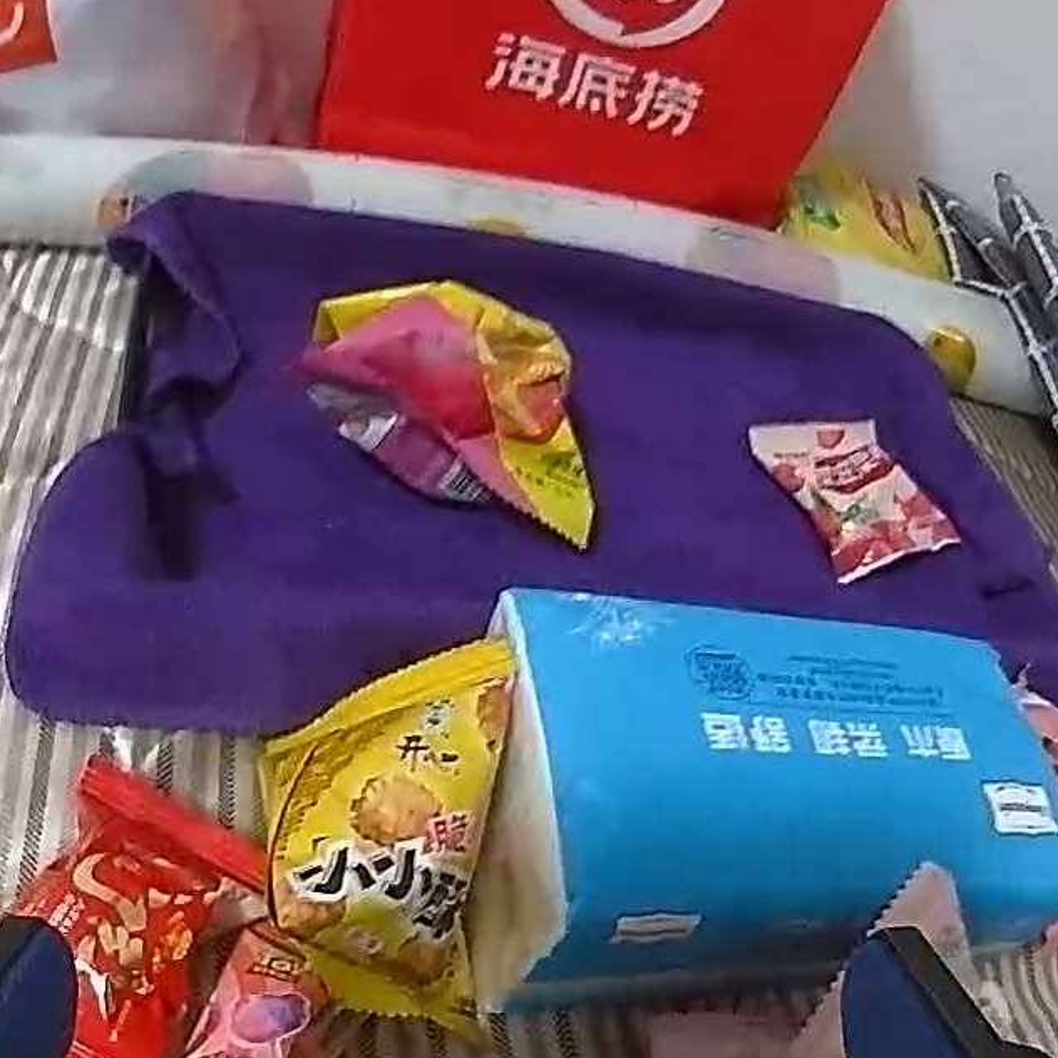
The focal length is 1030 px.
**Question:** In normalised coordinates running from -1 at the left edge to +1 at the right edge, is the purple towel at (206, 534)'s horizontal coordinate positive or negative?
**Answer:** negative

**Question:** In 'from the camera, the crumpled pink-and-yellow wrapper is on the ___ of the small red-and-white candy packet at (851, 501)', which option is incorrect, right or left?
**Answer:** right

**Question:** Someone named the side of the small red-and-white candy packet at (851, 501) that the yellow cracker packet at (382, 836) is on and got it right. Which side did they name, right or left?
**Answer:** left

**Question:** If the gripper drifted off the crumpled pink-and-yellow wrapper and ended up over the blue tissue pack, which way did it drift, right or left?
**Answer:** right

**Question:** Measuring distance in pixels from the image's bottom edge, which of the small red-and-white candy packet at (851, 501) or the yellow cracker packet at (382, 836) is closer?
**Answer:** the yellow cracker packet

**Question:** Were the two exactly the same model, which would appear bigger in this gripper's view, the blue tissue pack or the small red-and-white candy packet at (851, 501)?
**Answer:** the blue tissue pack

